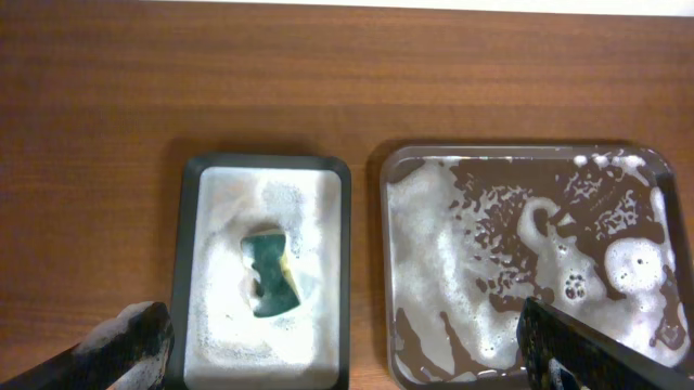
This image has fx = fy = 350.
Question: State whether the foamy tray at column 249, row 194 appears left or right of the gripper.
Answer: left

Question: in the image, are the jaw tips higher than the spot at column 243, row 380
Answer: yes

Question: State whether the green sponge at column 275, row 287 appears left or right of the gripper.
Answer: left

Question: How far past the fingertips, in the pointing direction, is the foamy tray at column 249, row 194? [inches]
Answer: 12.3

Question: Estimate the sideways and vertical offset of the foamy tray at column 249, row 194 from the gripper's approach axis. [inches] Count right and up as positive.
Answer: [-4.7, -4.5]

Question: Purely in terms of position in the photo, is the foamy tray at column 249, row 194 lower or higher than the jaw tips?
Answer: higher

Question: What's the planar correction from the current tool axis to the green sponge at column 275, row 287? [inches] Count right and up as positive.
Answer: [-3.1, -7.3]

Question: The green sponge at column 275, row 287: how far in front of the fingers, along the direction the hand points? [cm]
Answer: 22.9

